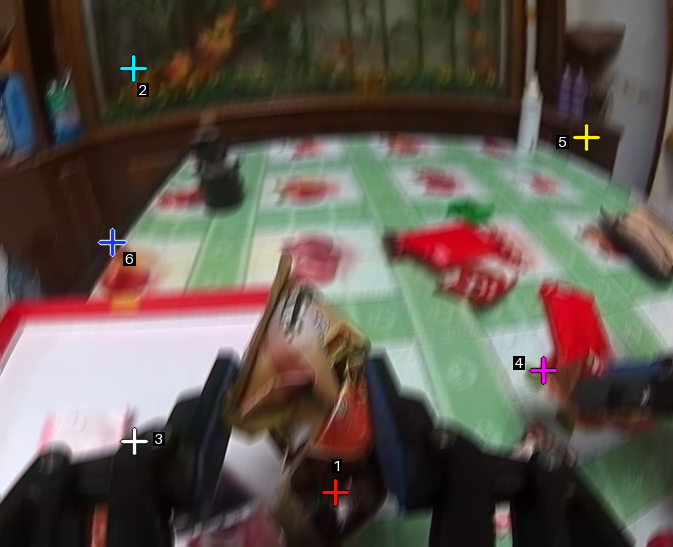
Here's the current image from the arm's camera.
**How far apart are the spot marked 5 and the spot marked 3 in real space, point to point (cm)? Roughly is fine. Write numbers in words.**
one hundred eighty-two centimetres

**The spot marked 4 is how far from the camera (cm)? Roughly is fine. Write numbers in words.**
twenty-five centimetres

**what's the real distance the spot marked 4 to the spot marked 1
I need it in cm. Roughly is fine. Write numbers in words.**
twenty-three centimetres

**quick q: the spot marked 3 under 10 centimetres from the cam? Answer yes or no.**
yes

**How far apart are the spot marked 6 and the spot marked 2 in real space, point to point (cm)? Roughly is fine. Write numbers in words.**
one hundred eighteen centimetres

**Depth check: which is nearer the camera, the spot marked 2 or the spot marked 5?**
the spot marked 2

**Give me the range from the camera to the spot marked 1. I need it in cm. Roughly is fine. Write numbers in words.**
nine centimetres

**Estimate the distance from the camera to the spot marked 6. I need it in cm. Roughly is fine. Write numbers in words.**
thirty-nine centimetres

